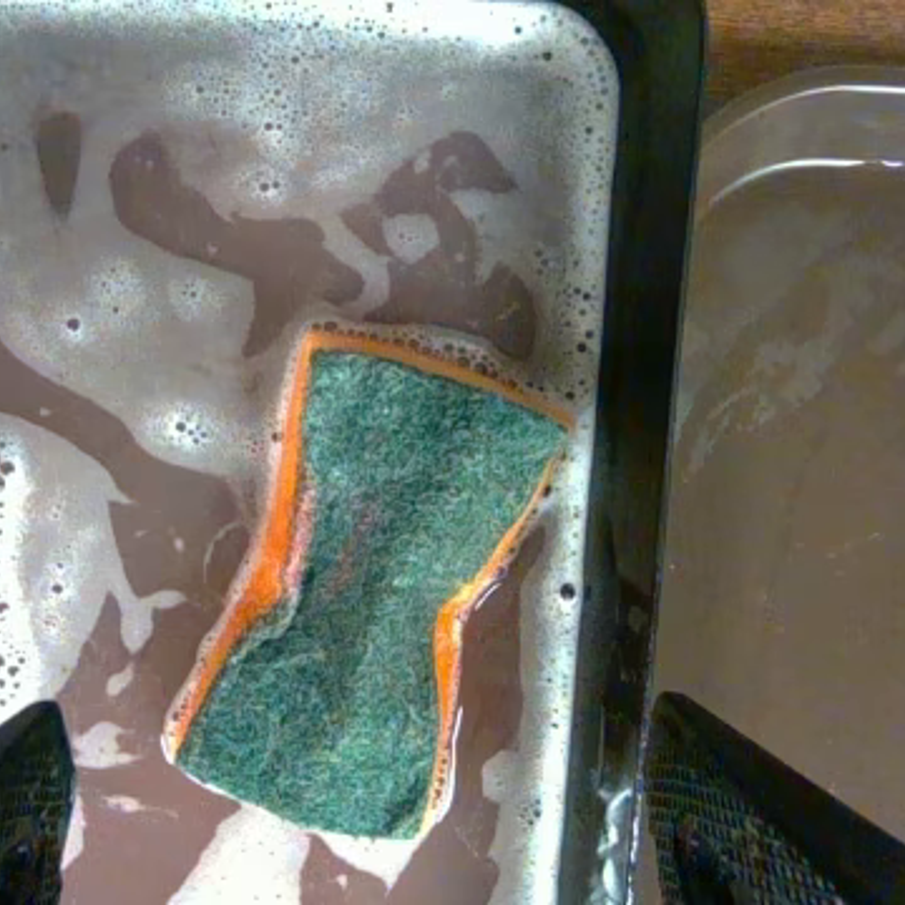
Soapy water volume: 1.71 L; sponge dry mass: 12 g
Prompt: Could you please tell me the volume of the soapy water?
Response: The volume of the soapy water is 1.71 L.

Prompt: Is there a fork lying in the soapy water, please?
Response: No, there is no fork in the soapy water.

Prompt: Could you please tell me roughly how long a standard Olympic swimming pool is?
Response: About 50 metres

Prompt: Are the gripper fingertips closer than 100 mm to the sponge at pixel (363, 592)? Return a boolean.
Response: true

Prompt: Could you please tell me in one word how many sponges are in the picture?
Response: One

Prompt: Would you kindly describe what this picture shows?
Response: A green and orange sponge floats in a dark-rimmed tray of soapy water, next to another container of liquid, with dark gripper fingers at the lower edges.

